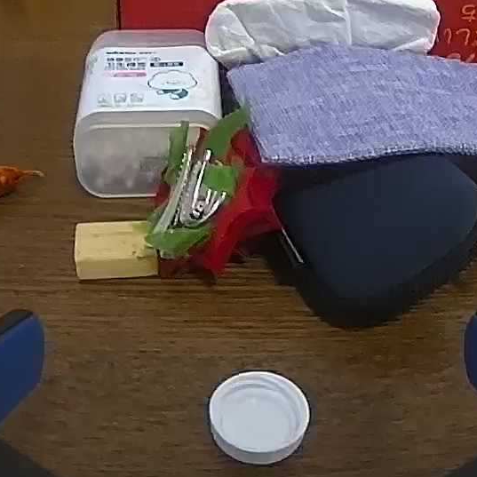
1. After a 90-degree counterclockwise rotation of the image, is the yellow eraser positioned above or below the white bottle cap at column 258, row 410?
below
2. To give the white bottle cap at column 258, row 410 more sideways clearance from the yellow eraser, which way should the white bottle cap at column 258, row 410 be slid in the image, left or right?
right
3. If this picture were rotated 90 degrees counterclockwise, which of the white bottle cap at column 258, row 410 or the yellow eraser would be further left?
the yellow eraser
